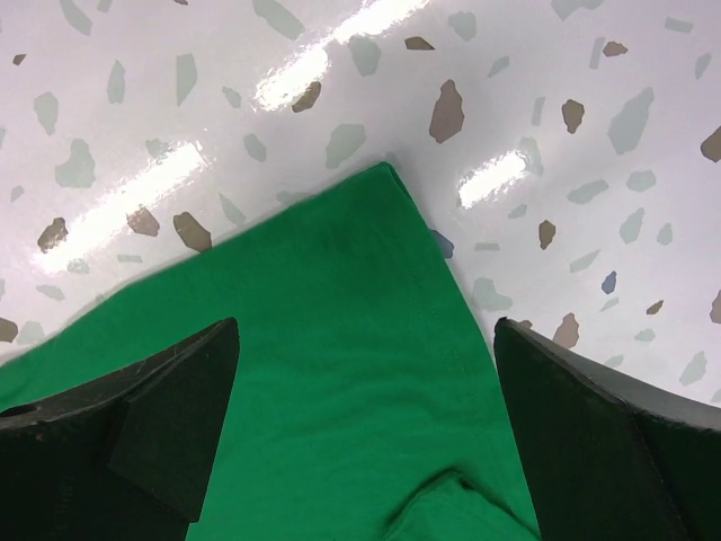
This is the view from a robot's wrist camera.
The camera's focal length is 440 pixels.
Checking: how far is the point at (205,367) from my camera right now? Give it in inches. 5
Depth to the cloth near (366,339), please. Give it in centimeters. 21
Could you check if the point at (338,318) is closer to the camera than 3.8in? No.
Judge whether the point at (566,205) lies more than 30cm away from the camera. No.
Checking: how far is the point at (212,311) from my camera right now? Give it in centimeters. 20
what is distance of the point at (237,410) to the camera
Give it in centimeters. 23
